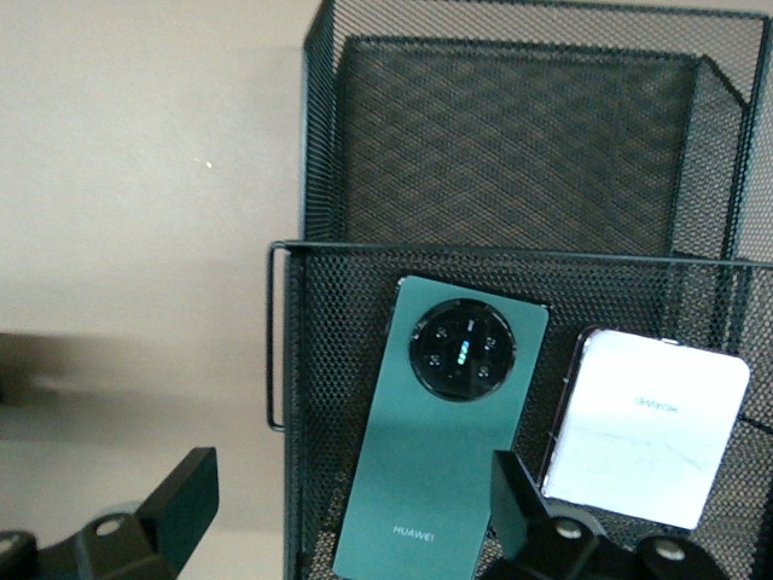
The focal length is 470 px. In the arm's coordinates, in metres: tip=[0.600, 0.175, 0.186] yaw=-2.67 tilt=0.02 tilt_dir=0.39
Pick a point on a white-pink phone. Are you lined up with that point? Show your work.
White-pink phone: at (646, 427)
Going straight down, the gripper lands at: (367, 409)
Error right in the image ~ 0.127 m
Error up in the image ~ -0.008 m
Image right, in the arm's axes = (cos(yaw), sin(yaw)) = (cos(-2.67), sin(-2.67)) = (-0.891, -0.454)
Image up, in the arm's axes = (-sin(yaw), cos(yaw)) = (0.454, -0.891)
Move = error right * image right + error up * image up = 0.127 * (-0.891, -0.454) + (-0.008) * (0.454, -0.891) = (-0.117, -0.051) m
Target = tip + move = (0.600, 0.175) + (-0.117, -0.051) = (0.483, 0.124) m
Distance to move = sqrt((-0.117)**2 + (-0.051)**2) = 0.128 m
Lined up (within 0.02 m)? 0.128 >= 0.02, so no
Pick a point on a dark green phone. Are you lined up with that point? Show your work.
Dark green phone: at (435, 448)
Going straight down, the gripper lands at: (367, 409)
Error right in the image ~ 0.032 m
Error up in the image ~ -0.019 m
Image right, in the arm's axes = (cos(yaw), sin(yaw)) = (cos(-2.67), sin(-2.67)) = (-0.891, -0.454)
Image up, in the arm's axes = (-sin(yaw), cos(yaw)) = (0.454, -0.891)
Move = error right * image right + error up * image up = 0.032 * (-0.891, -0.454) + (-0.019) * (0.454, -0.891) = (-0.037, 0.002) m
Target = tip + move = (0.600, 0.175) + (-0.037, 0.002) = (0.563, 0.177) m
Distance to move = sqrt((-0.037)**2 + 0.002**2) = 0.037 m
Lined up (within 0.02 m)? 0.037 >= 0.02, so no
